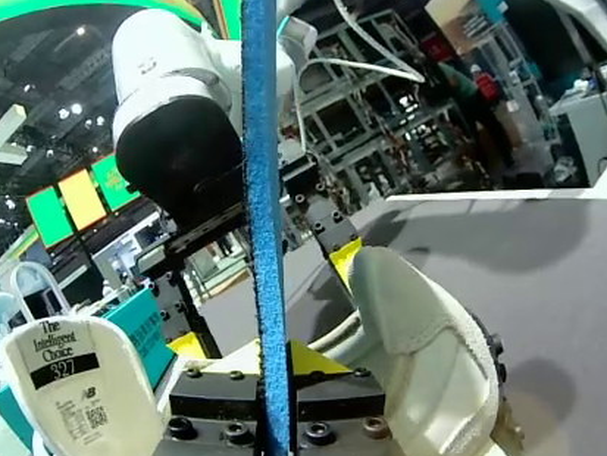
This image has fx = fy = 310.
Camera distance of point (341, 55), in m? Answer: 2.166 metres
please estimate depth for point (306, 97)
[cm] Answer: 218.5 centimetres
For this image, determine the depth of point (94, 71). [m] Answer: 4.121 metres
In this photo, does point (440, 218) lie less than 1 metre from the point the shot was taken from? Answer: Yes
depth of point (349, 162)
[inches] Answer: 90.3 inches
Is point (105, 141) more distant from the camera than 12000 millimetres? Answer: No
